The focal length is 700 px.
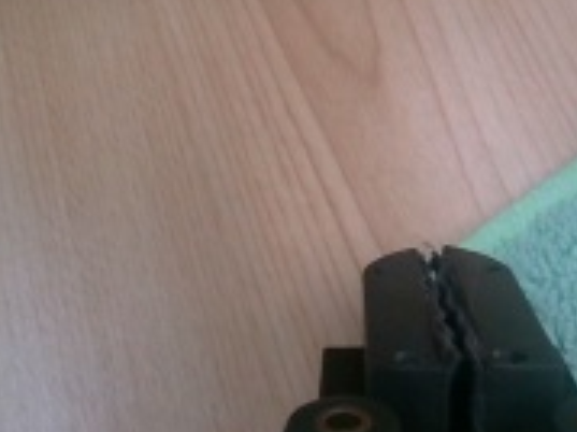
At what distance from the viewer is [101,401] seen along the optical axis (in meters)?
0.120

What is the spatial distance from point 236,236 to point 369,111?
0.114 feet

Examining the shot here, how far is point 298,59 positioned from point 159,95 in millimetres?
28

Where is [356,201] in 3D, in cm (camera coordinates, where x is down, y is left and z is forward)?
(-0.3, -1.3, 12.7)

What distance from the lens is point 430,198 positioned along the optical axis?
0.125 meters

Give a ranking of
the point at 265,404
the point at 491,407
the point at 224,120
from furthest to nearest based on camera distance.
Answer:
1. the point at 224,120
2. the point at 265,404
3. the point at 491,407

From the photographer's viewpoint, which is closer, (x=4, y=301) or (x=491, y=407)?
(x=491, y=407)

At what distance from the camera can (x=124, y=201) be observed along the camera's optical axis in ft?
0.440

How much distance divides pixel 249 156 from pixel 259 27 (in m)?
0.029

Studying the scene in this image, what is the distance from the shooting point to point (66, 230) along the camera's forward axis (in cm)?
13.3

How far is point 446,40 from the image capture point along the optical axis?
138mm

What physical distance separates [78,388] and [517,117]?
0.092 metres

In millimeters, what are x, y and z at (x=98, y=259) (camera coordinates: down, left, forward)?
(8, 34, 130)

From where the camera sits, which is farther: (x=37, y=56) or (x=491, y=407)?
(x=37, y=56)

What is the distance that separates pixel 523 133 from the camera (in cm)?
12.7

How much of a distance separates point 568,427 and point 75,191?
0.330ft

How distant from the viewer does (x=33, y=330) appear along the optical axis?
0.127m

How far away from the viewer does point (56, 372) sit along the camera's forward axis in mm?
123

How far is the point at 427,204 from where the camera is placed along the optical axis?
4.90 inches

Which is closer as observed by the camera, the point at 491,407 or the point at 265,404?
the point at 491,407

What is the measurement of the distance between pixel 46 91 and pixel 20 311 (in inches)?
1.78

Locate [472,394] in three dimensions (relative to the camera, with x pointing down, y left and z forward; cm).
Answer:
(2.0, -2.0, 7.4)

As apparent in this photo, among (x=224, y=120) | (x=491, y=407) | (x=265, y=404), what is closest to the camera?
(x=491, y=407)
